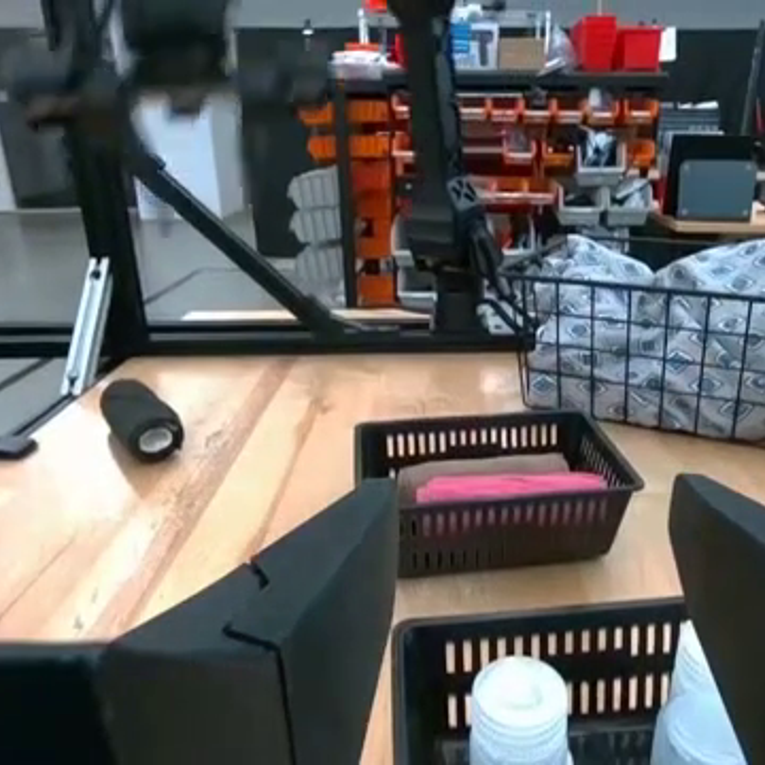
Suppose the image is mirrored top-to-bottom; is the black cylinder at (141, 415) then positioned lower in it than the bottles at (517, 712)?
Yes

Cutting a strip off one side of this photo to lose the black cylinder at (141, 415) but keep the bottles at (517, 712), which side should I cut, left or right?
Left

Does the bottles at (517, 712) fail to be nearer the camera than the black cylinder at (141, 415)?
No

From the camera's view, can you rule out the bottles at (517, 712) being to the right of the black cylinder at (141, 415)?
No

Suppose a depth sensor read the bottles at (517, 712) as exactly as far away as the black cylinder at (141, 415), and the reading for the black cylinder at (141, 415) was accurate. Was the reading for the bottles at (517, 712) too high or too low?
Too high

